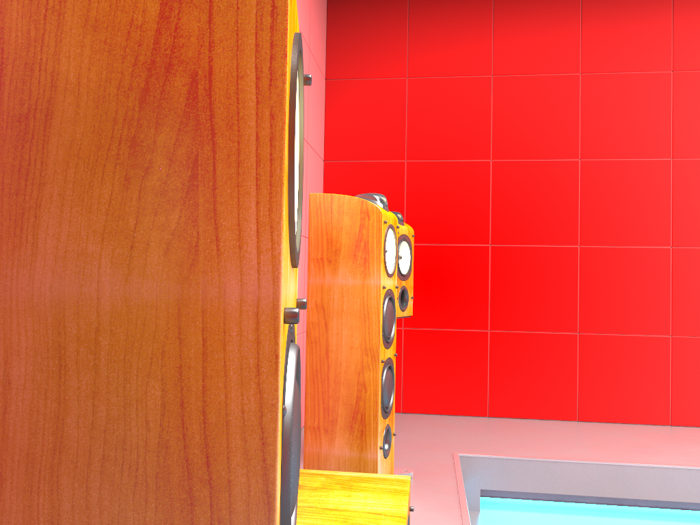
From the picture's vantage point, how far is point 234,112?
33cm

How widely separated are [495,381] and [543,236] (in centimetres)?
89

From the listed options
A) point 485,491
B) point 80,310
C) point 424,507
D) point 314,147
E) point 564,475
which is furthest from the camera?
point 314,147

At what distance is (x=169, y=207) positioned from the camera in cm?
33

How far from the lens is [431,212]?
359 centimetres

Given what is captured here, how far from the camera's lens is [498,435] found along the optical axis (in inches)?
123

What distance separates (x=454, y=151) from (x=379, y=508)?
276 cm

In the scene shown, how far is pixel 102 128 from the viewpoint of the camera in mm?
327

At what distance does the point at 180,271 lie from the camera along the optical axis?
1.07 feet

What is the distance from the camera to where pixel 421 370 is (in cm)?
357

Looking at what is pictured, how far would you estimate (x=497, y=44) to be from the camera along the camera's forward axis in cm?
357

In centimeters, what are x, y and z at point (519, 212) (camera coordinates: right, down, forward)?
(99, -29, 353)

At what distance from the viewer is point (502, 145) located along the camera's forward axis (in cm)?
355

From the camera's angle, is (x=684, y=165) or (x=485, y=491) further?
(x=684, y=165)

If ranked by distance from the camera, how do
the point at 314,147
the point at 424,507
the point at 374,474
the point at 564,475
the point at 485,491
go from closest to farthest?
the point at 374,474 → the point at 424,507 → the point at 564,475 → the point at 485,491 → the point at 314,147

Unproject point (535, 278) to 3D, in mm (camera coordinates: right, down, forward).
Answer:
(1073, 93, 3504)

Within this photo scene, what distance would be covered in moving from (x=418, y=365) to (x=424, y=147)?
1.29 meters

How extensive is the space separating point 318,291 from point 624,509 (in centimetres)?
198

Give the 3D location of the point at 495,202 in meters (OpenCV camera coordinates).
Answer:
(0.85, -0.35, 3.55)

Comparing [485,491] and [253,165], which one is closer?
[253,165]

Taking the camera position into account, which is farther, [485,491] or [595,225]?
[595,225]

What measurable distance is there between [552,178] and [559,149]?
17 centimetres

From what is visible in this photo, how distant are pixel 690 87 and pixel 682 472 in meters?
2.11
